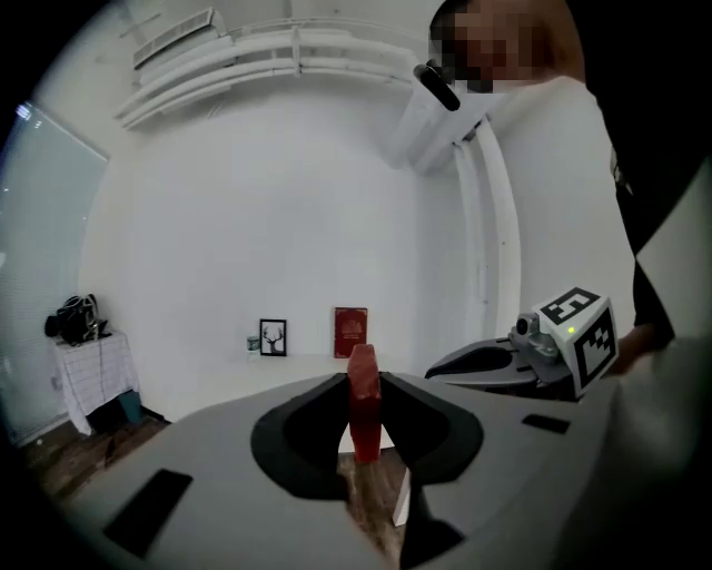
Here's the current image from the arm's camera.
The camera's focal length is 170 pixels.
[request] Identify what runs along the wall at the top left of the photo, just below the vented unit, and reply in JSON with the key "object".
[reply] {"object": "white pipes"}
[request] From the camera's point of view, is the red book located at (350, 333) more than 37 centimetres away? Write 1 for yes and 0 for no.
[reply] 1
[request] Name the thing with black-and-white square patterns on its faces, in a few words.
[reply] A cube with fiducial markers
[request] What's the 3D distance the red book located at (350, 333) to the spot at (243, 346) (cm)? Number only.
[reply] 62.9
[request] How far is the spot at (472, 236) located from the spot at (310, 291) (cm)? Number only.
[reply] 89.2
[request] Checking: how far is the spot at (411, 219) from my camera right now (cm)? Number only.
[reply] 101.2
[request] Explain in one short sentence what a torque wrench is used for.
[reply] A torque wrench is used to tighten a bolt or nut to a specific torque.
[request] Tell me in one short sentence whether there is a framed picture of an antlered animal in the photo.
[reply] Yes, there is a framed picture showing an antlered animal's head.
